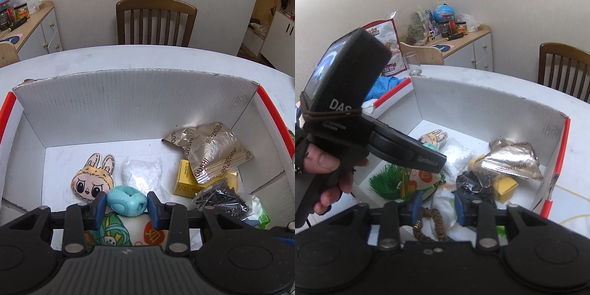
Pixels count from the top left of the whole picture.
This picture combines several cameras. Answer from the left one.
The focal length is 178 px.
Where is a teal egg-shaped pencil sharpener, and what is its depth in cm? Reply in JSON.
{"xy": [127, 203], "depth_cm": 13.8}
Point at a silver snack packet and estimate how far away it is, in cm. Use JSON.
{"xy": [207, 152], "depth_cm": 17.4}
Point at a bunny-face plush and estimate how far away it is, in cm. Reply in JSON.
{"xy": [94, 180], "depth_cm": 18.0}
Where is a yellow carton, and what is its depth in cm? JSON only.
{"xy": [187, 183], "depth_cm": 17.4}
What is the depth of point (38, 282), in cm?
3.9
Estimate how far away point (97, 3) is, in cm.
69.2
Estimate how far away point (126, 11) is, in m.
0.71
